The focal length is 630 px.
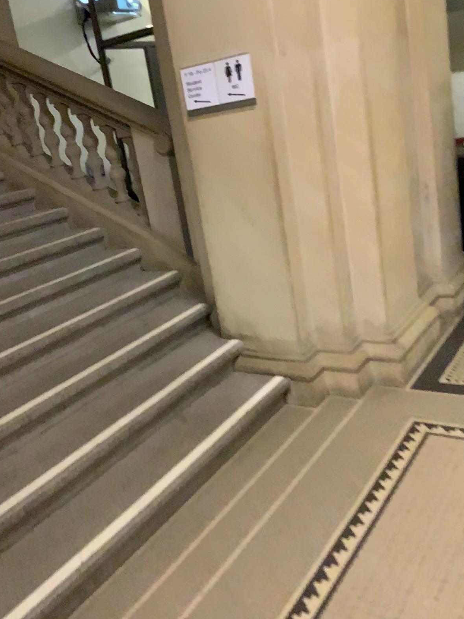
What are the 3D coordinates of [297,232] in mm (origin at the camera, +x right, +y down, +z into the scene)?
(342, -406, 3282)

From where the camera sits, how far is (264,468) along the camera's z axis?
9.37ft

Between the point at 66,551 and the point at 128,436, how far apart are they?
2.53ft

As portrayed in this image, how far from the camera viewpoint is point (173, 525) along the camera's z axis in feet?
8.41

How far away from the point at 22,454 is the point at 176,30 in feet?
7.14

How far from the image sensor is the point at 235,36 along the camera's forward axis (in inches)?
118

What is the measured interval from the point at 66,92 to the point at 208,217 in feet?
5.61

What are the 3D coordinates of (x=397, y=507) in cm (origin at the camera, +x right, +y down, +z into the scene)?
(64, 76, 248)

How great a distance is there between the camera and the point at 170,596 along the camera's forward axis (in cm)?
220

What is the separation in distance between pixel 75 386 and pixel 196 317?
99 centimetres

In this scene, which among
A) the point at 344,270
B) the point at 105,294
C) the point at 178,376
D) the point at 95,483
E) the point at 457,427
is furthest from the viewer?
the point at 105,294

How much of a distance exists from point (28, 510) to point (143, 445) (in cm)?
61

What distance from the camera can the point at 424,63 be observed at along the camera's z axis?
4.02 m

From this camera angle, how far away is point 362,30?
314 centimetres

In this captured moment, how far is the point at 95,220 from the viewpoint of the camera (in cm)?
438

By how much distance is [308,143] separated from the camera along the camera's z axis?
3188 millimetres

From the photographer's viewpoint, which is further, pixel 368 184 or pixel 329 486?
pixel 368 184

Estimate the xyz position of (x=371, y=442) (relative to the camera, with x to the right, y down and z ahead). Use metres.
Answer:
(0.64, 0.61, 2.93)

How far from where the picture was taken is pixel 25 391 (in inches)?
116

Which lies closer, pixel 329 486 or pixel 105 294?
pixel 329 486

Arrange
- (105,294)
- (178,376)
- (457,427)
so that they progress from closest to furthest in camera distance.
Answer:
(457,427) < (178,376) < (105,294)

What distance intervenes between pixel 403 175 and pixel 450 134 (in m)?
0.71

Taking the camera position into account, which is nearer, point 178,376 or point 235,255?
point 178,376
